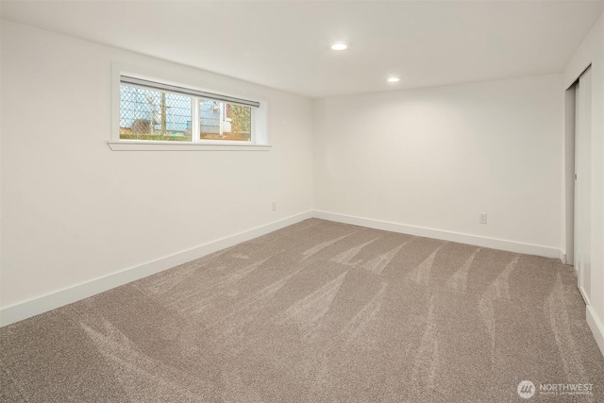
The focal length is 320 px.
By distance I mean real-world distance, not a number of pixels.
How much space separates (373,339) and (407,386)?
424mm

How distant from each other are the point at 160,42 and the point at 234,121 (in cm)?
168

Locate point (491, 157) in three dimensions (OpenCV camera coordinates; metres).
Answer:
(2.29, -0.54, 3.83)

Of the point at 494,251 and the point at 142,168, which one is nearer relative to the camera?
the point at 142,168

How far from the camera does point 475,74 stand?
11.3 feet

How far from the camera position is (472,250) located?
12.5 ft

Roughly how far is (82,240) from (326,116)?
3.82 metres

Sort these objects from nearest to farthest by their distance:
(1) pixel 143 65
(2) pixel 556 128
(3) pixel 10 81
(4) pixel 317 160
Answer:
(3) pixel 10 81, (1) pixel 143 65, (2) pixel 556 128, (4) pixel 317 160

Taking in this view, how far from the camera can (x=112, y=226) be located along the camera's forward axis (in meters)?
2.77

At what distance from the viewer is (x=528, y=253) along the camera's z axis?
3.67 m

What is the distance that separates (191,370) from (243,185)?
8.55 ft

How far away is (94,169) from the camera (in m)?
2.61

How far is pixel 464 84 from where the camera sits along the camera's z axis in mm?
3916

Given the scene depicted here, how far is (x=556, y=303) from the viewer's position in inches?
97.6

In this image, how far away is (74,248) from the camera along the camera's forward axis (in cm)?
253

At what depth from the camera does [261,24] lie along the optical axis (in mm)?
2160

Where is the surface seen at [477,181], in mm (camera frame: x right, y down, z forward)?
(2188, -248, 3963)

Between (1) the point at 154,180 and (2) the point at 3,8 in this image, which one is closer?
(2) the point at 3,8

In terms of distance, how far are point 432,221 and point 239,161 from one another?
2731mm

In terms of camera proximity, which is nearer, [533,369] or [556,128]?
[533,369]

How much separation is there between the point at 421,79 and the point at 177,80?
8.93ft

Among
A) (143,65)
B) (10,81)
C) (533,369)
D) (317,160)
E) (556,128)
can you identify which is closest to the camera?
(533,369)

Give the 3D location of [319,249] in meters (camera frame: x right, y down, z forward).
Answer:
(0.21, 0.58, 3.83)
